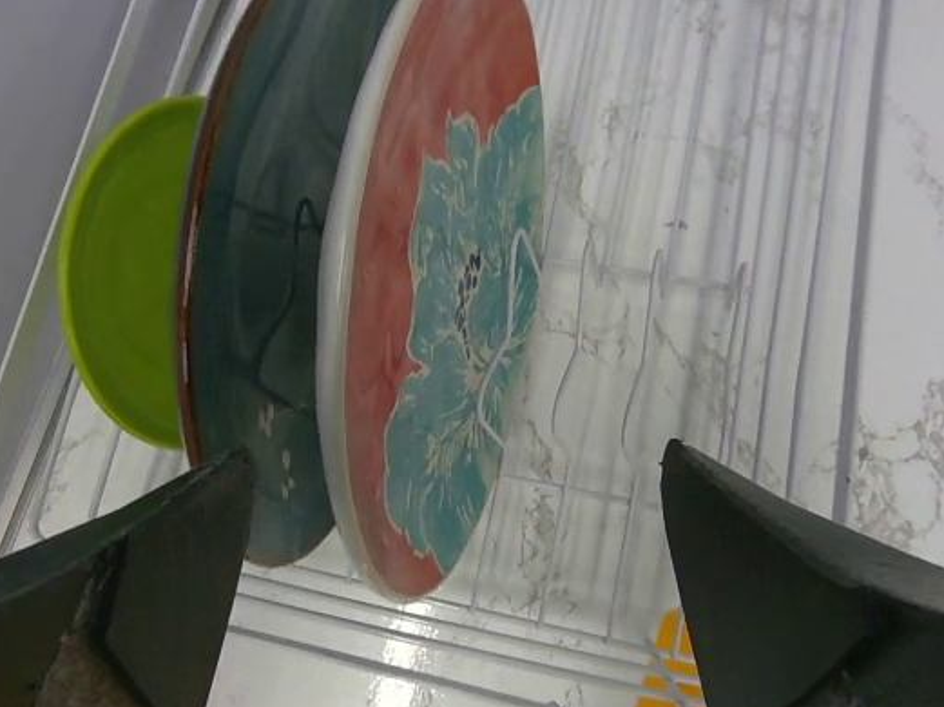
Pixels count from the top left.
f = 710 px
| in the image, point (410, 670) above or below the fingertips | below |
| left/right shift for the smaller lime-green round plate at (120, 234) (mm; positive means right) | -130 |
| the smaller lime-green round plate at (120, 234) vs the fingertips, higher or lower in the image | higher |
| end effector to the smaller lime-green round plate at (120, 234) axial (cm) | 13 |
